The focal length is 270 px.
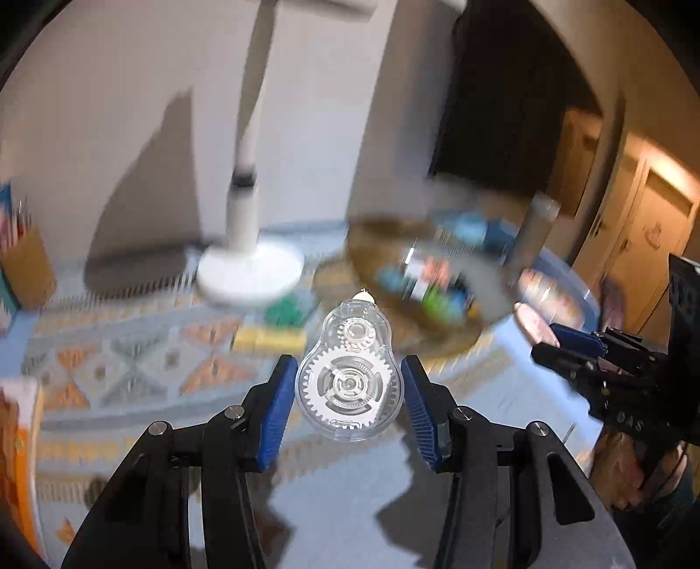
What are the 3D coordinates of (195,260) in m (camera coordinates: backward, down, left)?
(-0.383, -0.051, 0.243)

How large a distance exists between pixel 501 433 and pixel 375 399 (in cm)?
6.4

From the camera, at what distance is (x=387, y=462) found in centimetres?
20.7

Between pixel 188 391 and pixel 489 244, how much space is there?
74.0cm

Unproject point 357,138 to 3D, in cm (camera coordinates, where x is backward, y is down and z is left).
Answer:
(-42.1, -27.2, -1.8)

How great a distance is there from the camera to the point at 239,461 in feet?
0.194

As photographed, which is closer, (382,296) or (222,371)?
(222,371)

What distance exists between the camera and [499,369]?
317 mm

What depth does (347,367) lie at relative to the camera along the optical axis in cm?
12.9

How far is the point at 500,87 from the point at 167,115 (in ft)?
1.877

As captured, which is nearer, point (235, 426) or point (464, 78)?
point (235, 426)

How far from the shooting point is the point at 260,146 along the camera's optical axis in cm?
36.2

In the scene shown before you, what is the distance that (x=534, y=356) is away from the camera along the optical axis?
0.151 metres

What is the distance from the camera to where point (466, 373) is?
1.002 ft

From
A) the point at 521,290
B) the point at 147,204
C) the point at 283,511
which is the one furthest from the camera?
the point at 521,290

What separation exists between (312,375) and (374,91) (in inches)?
18.21

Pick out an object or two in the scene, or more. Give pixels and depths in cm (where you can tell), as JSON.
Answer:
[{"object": "yellow block", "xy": [269, 339], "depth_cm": 28.1}, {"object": "clear tape dispenser", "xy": [350, 385]}, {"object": "pencil holder", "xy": [24, 267]}, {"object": "patterned mat", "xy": [131, 372], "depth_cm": 21.3}]

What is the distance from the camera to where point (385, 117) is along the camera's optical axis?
0.411 meters
